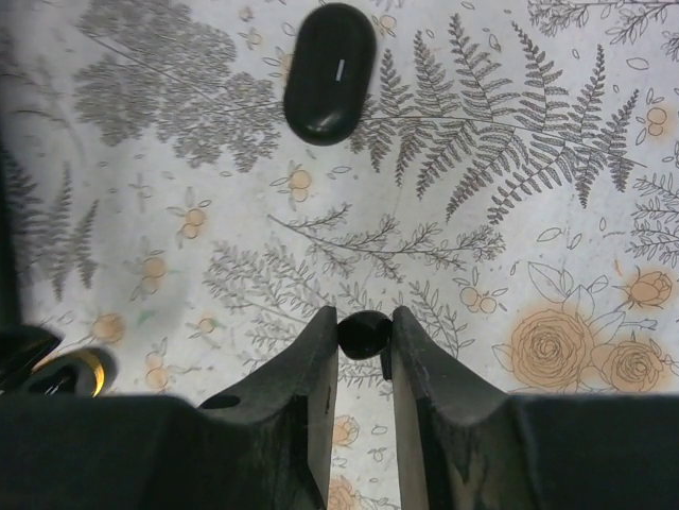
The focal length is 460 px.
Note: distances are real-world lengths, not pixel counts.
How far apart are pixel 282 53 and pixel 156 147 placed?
0.084m

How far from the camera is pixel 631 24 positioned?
8.37 inches

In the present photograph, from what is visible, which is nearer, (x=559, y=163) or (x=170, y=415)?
(x=170, y=415)

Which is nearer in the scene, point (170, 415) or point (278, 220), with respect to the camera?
point (170, 415)

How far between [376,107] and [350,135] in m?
0.022

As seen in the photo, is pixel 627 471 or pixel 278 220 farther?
pixel 278 220

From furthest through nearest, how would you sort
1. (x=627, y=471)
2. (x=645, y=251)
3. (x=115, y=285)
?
(x=115, y=285) > (x=645, y=251) > (x=627, y=471)

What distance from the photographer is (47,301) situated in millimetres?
268

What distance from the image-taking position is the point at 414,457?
6.9 cm

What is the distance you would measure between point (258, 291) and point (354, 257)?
2.17 inches

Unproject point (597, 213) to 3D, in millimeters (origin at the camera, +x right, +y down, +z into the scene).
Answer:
(127, -21, 218)

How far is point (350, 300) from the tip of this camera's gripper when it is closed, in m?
0.091

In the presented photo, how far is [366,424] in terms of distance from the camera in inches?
9.46

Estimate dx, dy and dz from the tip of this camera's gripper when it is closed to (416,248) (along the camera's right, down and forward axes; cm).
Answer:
(3.1, -2.3, 8.4)

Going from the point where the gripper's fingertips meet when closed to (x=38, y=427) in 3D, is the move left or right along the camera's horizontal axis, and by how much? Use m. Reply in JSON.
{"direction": "left", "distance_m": 0.030}

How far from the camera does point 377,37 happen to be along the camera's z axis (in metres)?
0.233

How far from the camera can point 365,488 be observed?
24.1 cm

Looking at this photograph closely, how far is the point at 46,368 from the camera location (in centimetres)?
17.5

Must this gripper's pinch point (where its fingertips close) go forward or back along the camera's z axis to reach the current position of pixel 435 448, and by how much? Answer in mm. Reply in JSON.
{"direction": "back", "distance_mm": 100}

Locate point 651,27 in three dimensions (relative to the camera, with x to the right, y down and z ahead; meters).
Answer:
(0.151, -0.110, 0.211)

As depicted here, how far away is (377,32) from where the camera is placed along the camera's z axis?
0.233m

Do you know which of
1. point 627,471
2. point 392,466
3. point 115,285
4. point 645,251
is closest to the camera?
point 627,471

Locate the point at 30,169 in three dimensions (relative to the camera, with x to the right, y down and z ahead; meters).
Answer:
(-0.173, -0.048, 0.267)

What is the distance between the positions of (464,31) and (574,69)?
57 mm

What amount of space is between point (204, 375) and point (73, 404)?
23.3 cm

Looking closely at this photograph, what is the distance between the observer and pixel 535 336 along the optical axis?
0.737ft

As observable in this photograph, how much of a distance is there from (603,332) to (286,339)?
0.161 metres
